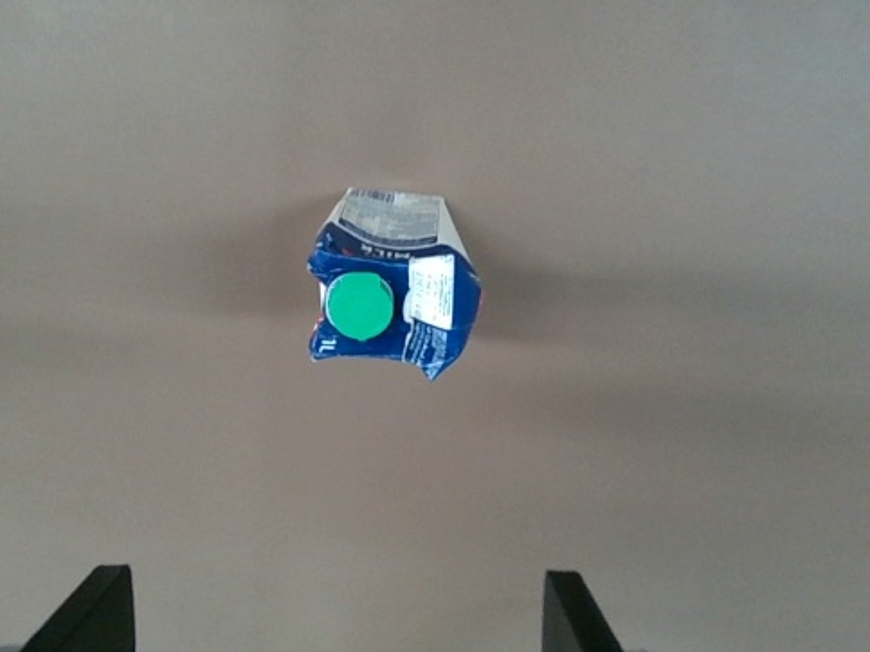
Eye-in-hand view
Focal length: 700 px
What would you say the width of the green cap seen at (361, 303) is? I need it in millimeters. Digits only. 33
